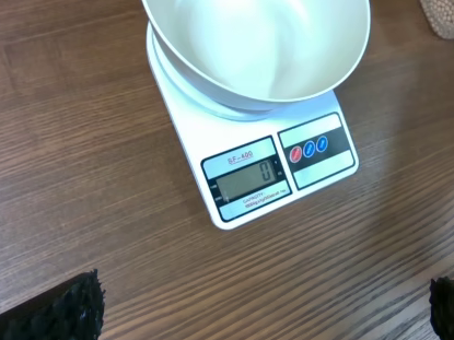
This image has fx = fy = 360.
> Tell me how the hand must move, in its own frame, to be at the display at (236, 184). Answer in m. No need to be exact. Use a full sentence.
Move the gripper 0.03 meters left, 0.07 meters down and 0.19 meters forward.
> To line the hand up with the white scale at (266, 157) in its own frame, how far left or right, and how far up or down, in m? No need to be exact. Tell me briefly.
Go 0.01 meters left and 0.05 meters down.
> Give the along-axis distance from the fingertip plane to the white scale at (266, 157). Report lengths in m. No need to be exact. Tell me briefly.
0.21 meters or so.
